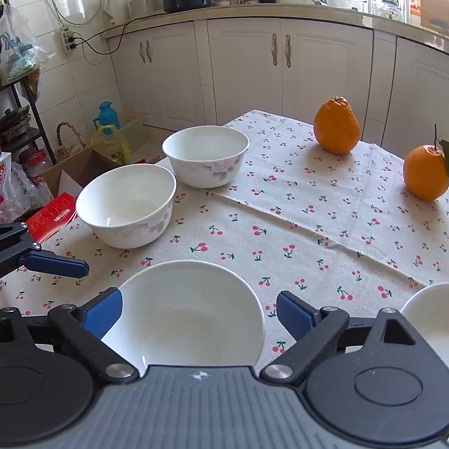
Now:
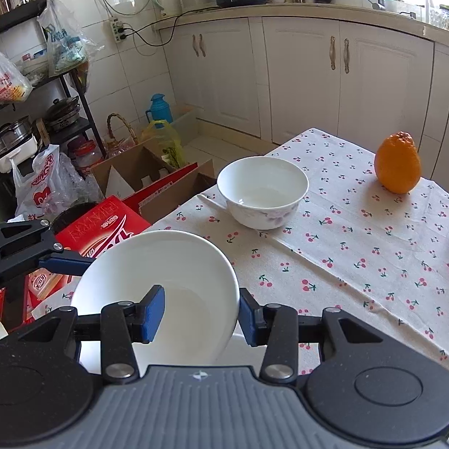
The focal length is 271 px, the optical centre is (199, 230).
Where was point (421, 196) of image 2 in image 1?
[363, 156]
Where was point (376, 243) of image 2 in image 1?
[322, 192]
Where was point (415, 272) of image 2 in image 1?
[366, 213]
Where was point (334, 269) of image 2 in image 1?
[283, 215]
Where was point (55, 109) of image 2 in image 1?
[7, 119]
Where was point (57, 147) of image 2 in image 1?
[9, 155]
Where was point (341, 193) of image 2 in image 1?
[283, 156]
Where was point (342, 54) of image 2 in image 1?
[283, 49]
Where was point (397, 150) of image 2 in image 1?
[334, 112]
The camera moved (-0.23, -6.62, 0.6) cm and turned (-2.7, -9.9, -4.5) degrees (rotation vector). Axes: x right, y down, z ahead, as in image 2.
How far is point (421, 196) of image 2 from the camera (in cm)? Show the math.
Same point in image 1: (363, 156)
Lens distortion: too large to triangulate
Depth ≈ 32.6 cm
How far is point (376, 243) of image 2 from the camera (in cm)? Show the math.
Same point in image 1: (322, 192)
Lens distortion: too large to triangulate
Depth ≈ 28.9 cm
